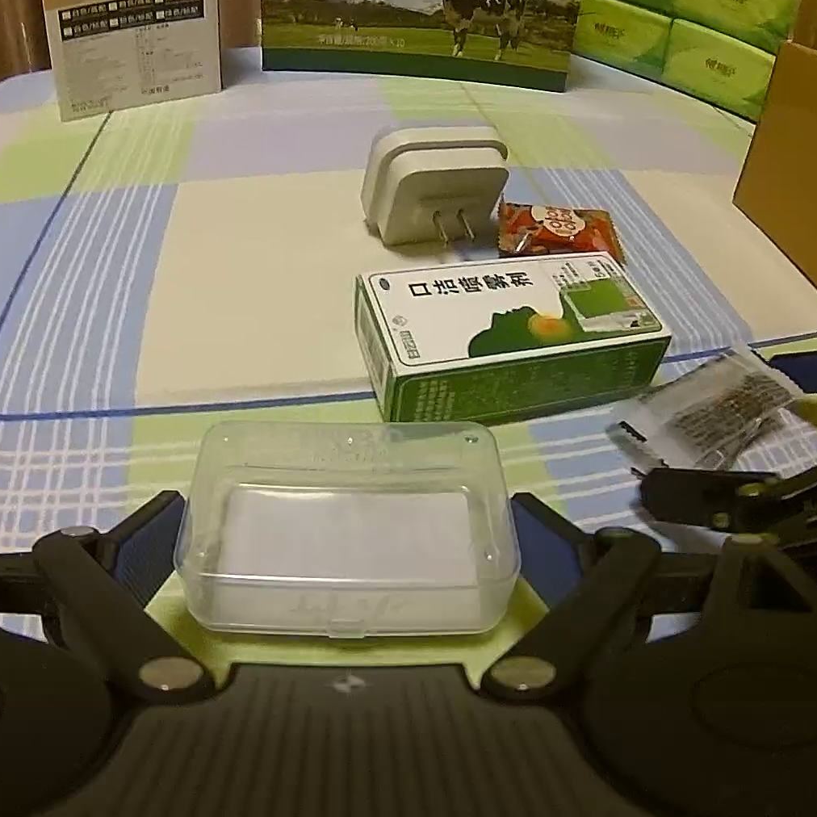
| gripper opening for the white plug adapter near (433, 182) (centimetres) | 6.5 |
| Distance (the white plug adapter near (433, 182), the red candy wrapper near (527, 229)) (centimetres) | 6.1 |
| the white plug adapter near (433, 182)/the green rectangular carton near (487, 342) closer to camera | green rectangular carton |
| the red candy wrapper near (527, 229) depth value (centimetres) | 28.5 |
